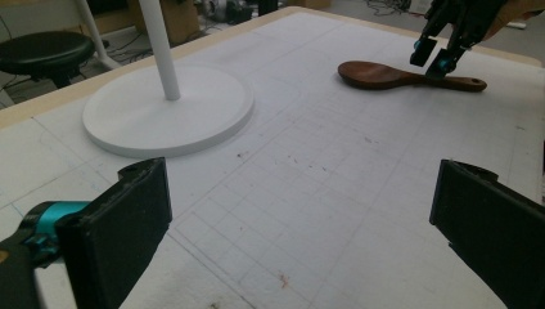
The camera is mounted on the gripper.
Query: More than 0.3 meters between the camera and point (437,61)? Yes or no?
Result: yes
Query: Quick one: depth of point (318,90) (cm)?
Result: I'd estimate 40.1 centimeters.
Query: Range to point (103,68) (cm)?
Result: I'd estimate 171.6 centimeters.
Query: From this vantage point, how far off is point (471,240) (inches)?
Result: The depth is 3.0 inches.
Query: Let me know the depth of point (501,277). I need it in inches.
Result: 2.7 inches or so.
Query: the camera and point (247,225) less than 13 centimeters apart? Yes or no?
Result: no
